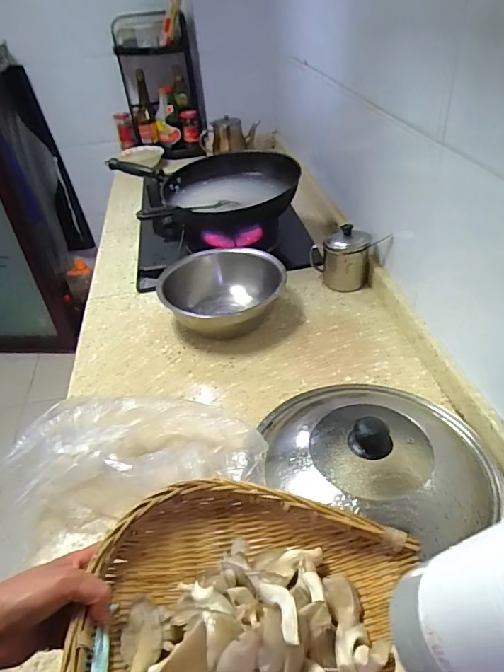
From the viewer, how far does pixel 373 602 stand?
41.8cm

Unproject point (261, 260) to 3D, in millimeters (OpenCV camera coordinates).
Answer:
(20, -157, 964)

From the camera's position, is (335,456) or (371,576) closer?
(371,576)

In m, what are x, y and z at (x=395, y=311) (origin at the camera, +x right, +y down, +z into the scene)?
(0.272, -0.046, 0.877)

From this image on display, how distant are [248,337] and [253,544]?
1.494 ft

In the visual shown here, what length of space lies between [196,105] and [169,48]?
0.723ft

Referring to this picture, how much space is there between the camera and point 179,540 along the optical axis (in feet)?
1.562

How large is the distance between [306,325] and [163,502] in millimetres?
499

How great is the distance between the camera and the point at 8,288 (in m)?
1.938

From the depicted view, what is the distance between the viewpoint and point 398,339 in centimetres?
85.3

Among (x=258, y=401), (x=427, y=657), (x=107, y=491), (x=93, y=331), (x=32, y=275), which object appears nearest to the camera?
(x=427, y=657)

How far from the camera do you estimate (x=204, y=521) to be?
48.3 cm

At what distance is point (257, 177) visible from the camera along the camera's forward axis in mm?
1150

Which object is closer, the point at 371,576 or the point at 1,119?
the point at 371,576

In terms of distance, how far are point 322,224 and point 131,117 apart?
0.922 meters

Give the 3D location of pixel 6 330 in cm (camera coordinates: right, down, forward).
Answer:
(-110.5, -2.4, 207.6)

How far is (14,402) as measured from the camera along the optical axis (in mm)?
1901

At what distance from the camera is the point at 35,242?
187.5cm

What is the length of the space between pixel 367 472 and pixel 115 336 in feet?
1.837

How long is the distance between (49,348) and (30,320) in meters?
0.164

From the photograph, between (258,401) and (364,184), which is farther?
(364,184)

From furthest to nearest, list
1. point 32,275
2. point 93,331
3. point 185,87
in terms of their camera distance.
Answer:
point 32,275 → point 185,87 → point 93,331

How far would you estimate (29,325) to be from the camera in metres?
2.061
